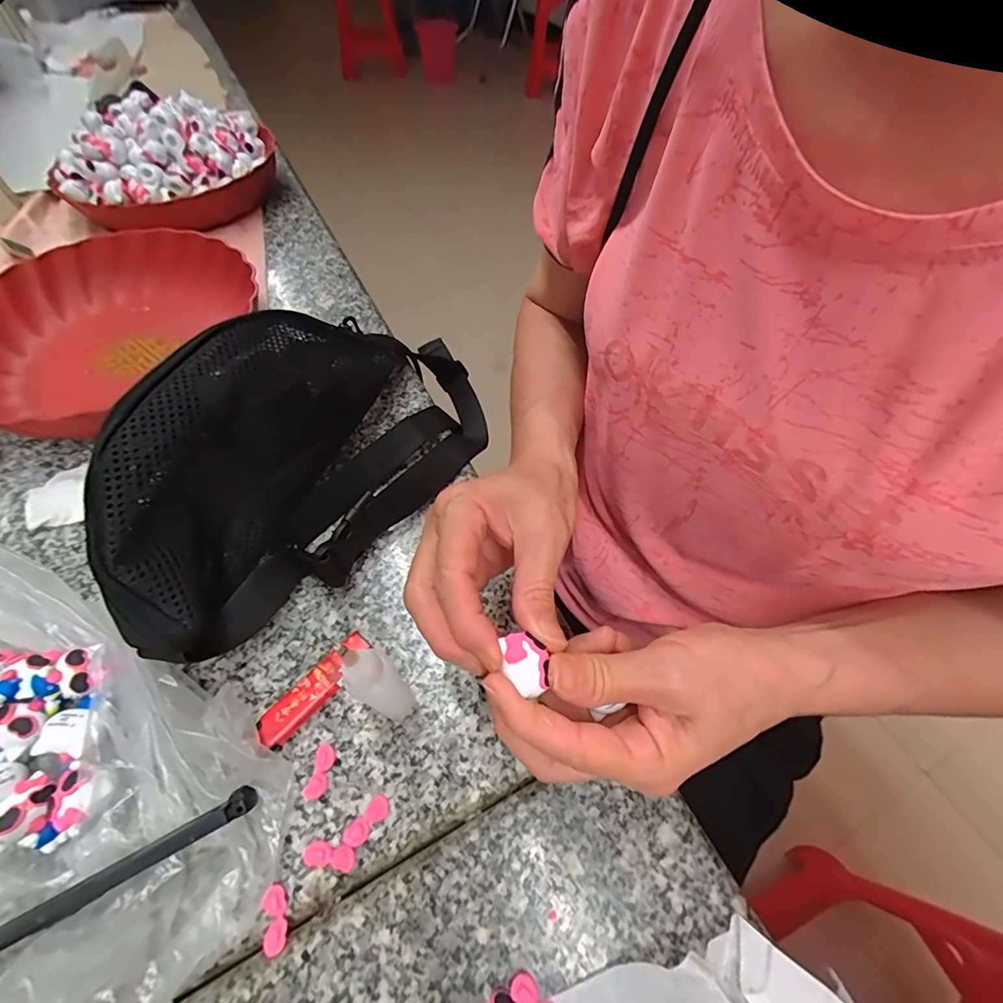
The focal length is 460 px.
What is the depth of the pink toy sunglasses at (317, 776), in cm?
24.1
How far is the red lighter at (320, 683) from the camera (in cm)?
26.1
